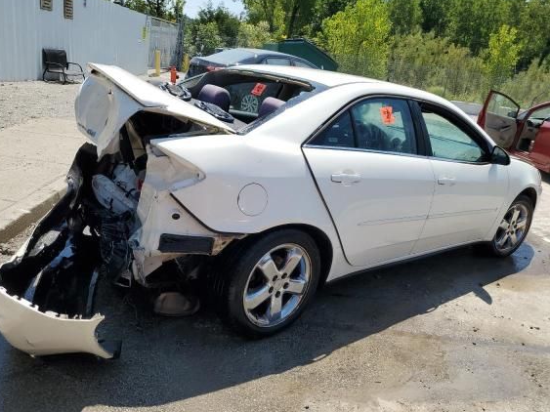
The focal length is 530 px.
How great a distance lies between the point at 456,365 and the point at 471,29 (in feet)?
196

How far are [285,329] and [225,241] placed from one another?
2.94 ft

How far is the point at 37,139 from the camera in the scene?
7.22 metres

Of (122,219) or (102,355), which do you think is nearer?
(102,355)

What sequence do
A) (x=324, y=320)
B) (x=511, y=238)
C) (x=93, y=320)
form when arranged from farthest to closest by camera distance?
(x=511, y=238)
(x=324, y=320)
(x=93, y=320)

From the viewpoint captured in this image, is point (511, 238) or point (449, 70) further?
point (449, 70)

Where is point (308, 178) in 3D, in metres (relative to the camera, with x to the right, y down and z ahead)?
(0.20, -0.17, 3.15)

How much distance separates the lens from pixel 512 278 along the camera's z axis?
499 cm

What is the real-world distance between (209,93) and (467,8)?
2359 inches

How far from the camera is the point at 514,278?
5.01m

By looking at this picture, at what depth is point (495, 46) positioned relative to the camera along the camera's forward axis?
29.7m

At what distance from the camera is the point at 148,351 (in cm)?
311

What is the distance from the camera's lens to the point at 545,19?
44036 mm

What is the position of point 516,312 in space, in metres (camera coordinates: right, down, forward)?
(1.96, 0.87, 4.29)

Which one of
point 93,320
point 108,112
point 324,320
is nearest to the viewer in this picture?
point 93,320

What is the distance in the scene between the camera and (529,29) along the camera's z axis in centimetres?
4487

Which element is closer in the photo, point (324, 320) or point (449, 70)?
point (324, 320)

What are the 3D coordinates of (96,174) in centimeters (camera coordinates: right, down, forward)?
(-129, -23, 380)

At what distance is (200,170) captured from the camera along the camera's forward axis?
9.06ft

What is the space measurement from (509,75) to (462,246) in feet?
92.4

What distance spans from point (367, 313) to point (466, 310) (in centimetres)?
88

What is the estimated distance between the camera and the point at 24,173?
5640 mm

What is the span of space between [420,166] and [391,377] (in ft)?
5.01
